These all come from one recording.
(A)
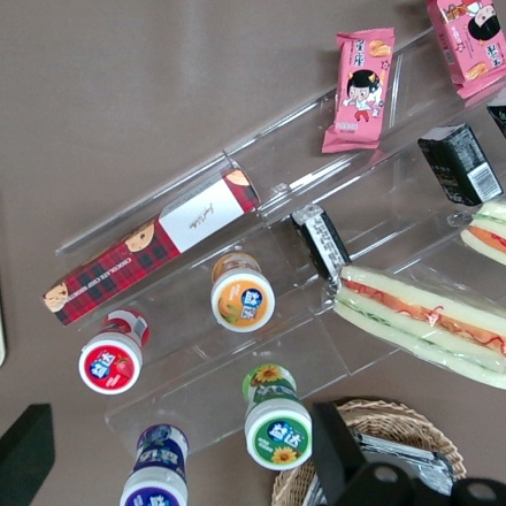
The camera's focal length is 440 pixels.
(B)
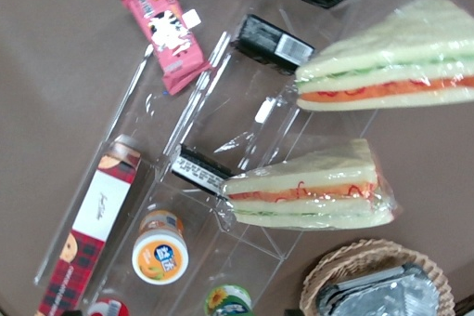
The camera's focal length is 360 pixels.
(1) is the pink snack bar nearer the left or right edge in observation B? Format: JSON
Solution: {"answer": "left"}
